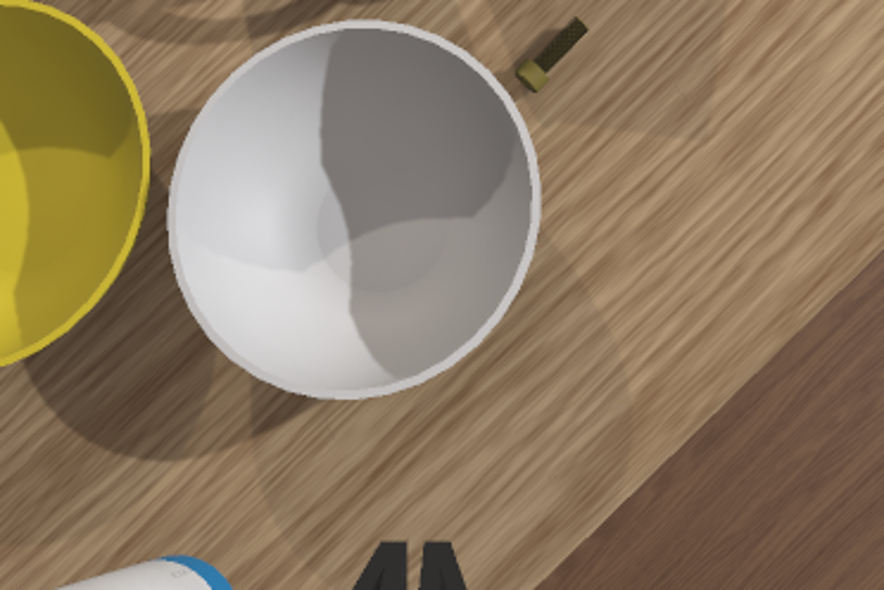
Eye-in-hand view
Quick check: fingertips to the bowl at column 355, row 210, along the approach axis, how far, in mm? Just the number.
284
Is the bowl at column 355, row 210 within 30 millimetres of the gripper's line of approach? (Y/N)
N
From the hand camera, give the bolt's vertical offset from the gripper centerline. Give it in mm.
25 up
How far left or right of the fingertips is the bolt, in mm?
34 right
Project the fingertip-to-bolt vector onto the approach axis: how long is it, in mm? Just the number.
292
